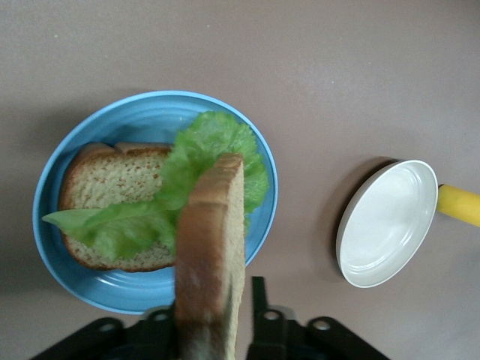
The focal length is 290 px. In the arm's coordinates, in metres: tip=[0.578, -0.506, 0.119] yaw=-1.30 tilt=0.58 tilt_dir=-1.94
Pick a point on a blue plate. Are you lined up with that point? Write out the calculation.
Blue plate: pixel (149, 112)
Where the gripper would land: (224, 293)
Error right in the image ≈ -0.006 m
Error up in the image ≈ 0.085 m
Image right, in the arm's axes = (cos(yaw), sin(yaw)) = (cos(-1.30), sin(-1.30)) = (0.267, -0.964)
Image up, in the arm's axes = (-sin(yaw), cos(yaw)) = (0.964, 0.267)
Move = error right × image right + error up × image up = -0.006 × (0.267, -0.964) + 0.085 × (0.964, 0.267) = (0.080, 0.028) m
Target = tip + move = (0.578, -0.506) + (0.080, 0.028) = (0.658, -0.478) m
Length of the move = √(0.080² + 0.028²) = 0.085 m
Lined up (within 0.02 m)? 0.085 ≥ 0.02, so no
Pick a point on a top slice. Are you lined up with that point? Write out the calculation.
Top slice: pixel (211, 248)
Where the gripper would land: (224, 293)
Error right in the image ≈ -0.021 m
Error up in the image ≈ 0.067 m
Image right, in the arm's axes = (cos(yaw), sin(yaw)) = (cos(-1.30), sin(-1.30)) = (0.267, -0.964)
Image up, in the arm's axes = (-sin(yaw), cos(yaw)) = (0.964, 0.267)
Move = error right × image right + error up × image up = -0.021 × (0.267, -0.964) + 0.067 × (0.964, 0.267) = (0.059, 0.038) m
Target = tip + move = (0.578, -0.506) + (0.059, 0.038) = (0.637, -0.468) m
Length of the move = √(0.059² + 0.038²) = 0.070 m
Lined up (within 0.02 m)? 0.070 ≥ 0.02, so no
